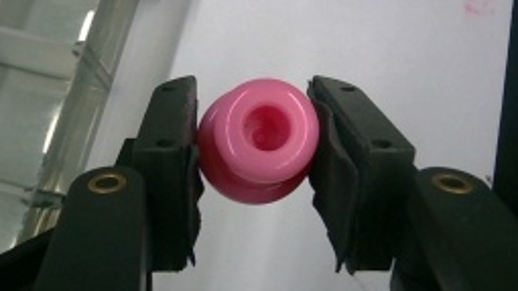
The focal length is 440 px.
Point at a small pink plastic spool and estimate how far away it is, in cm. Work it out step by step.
Location: (256, 139)
Opposite edges: (257, 80), (257, 202)
Apparent span = 202 - 80 = 122 px
Real span ~ 2.6 cm
Distance = focal length * real span / apparent span = 440 * 2.6 / 122 = 9.4 cm
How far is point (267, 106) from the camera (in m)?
0.088
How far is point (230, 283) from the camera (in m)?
0.165
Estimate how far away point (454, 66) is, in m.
0.184
